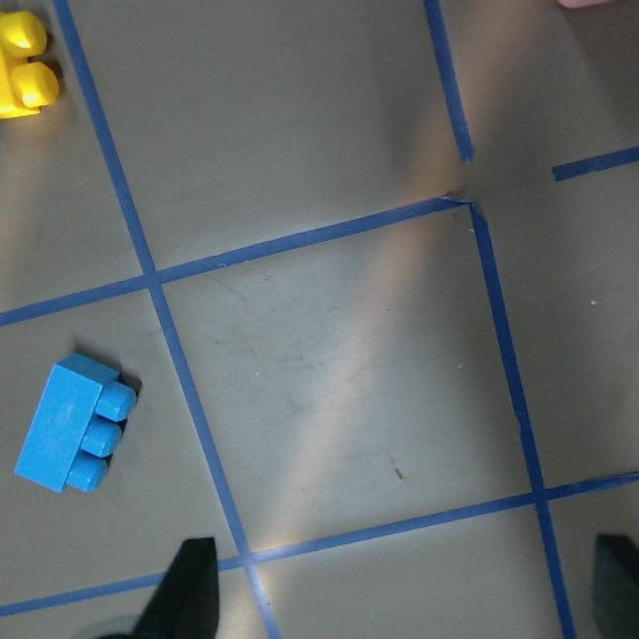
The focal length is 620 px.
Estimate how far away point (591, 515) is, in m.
0.475
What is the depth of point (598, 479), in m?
0.468
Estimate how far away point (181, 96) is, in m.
0.411
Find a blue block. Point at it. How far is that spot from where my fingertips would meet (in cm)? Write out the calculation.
Where the fingertips would meet: at (409, 542), depth ≈ 16.0 cm
Blue block: at (75, 431), depth ≈ 43.8 cm
Ahead = object depth - fingertip depth = 43.8 - 16.0 = 27.8 cm
Right of the fingertips ≈ -21.8 cm
Down from the fingertips ≈ 2.2 cm
Total distance = √(ahead² + right² + down²) = √(27.8² + (-21.8)² + 2.2²) = 35.4 cm
